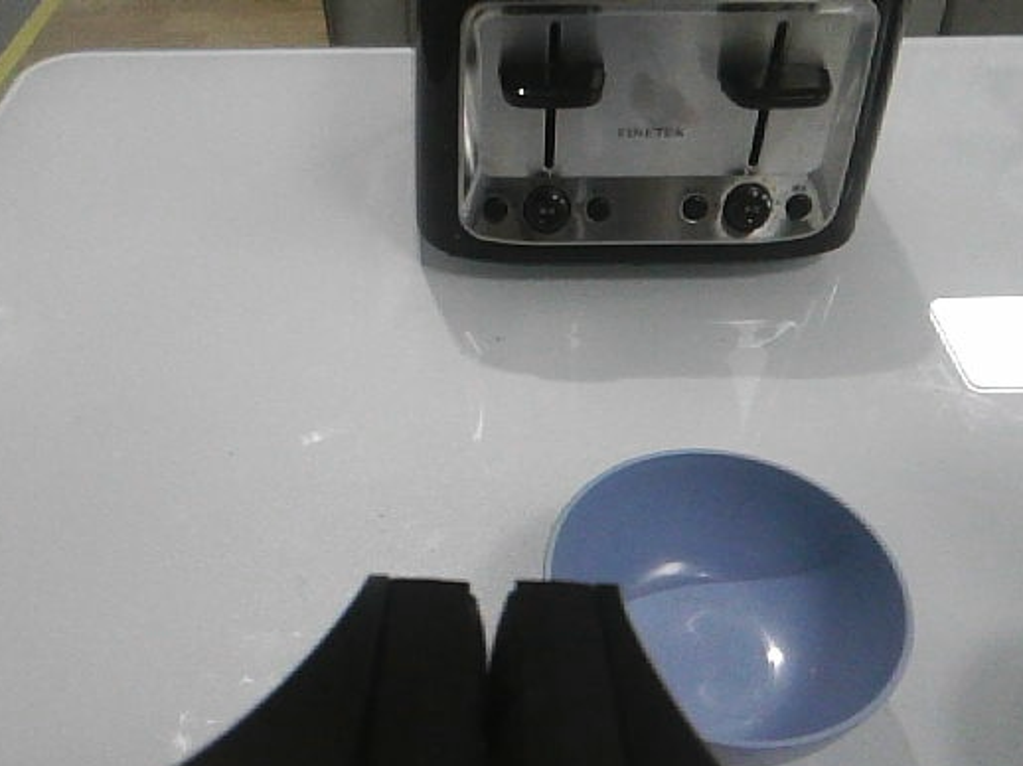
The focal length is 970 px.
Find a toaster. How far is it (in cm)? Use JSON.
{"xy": [607, 129], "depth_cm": 53.6}
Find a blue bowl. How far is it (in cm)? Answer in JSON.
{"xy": [761, 593], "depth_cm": 42.1}
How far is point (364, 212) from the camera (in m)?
0.649
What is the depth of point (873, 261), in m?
0.610
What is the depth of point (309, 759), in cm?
7.7
